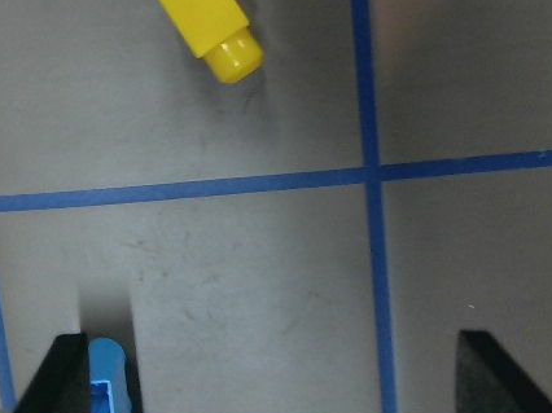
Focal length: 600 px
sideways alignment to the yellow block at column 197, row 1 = left 2.8 cm
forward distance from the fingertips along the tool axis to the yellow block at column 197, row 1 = 13.7 cm
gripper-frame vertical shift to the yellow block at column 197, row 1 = up 10.1 cm
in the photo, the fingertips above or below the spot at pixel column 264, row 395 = above
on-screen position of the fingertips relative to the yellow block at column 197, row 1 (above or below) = below
